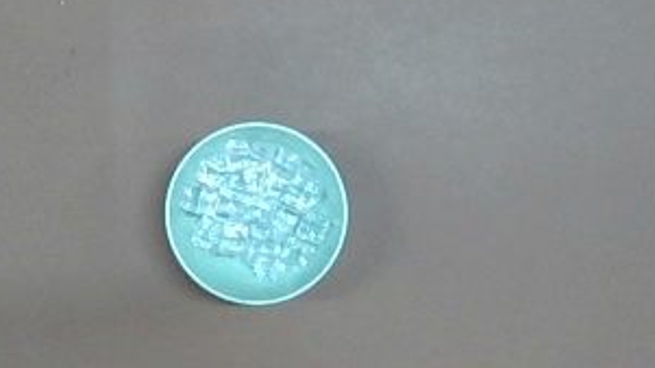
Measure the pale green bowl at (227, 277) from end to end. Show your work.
Actual span ≈ 13.4 cm
Edges: (166, 213), (347, 213)
Apparent span = 347 − 166 = 181 px
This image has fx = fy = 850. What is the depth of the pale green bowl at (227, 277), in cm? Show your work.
Depth = focal length × actual span / apparent span = 850 × 13.4 / 181 = 62.9 cm
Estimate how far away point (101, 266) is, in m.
0.671
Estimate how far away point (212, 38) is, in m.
0.652
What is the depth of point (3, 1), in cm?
64.2
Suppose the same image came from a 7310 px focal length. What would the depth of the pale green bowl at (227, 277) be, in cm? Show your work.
Depth = focal length × actual span / apparent span = 7310 × 13.4 / 181 = 541.2 cm
